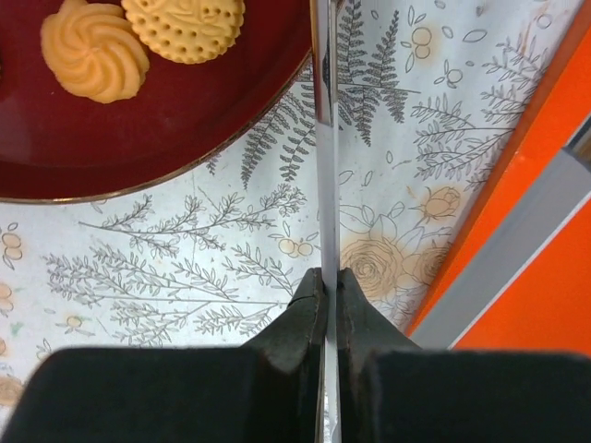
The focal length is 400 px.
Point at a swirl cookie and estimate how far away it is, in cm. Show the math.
Pixel: (92, 48)
Edge pixels: (54, 73), (131, 30)
Span in the image = sqrt((131 - 54)^2 + (73 - 30)^2) = 88 px
Physical span ≈ 3.8 cm
Depth = focal length * physical span / span in the image = 400 * 3.8 / 88 = 17.3 cm
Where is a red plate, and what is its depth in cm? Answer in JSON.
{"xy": [43, 145], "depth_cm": 19.1}
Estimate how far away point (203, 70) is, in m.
0.18
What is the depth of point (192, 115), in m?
0.19
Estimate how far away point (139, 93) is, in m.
0.18
